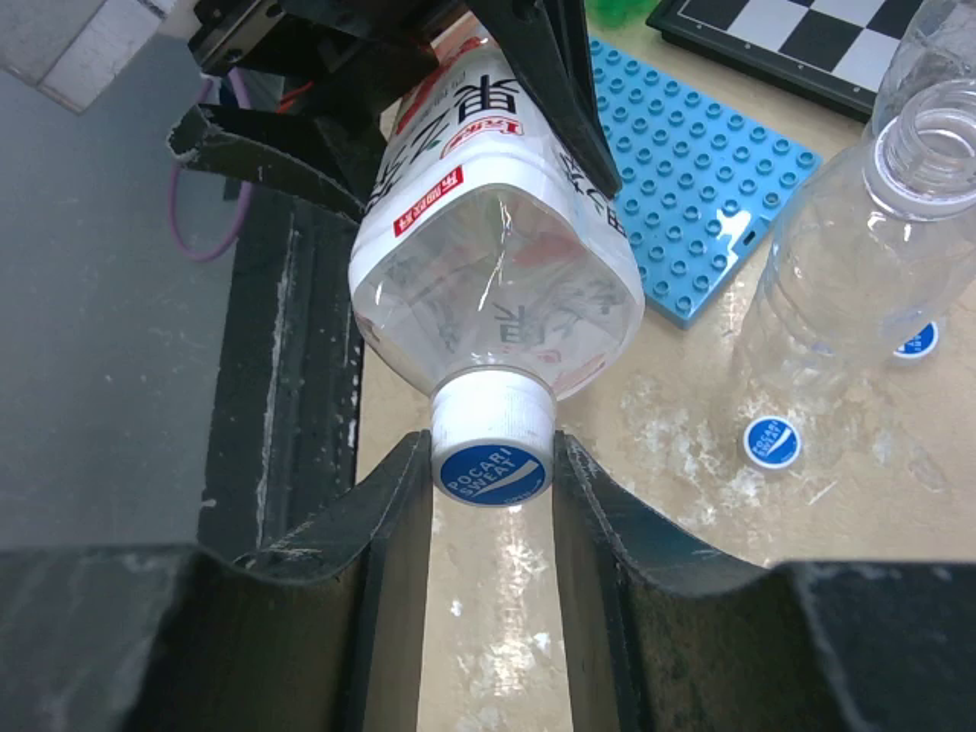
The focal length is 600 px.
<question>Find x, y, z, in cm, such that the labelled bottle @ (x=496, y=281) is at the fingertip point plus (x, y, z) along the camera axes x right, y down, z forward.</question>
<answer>(0.0, -4.2, 0.4)</answer>
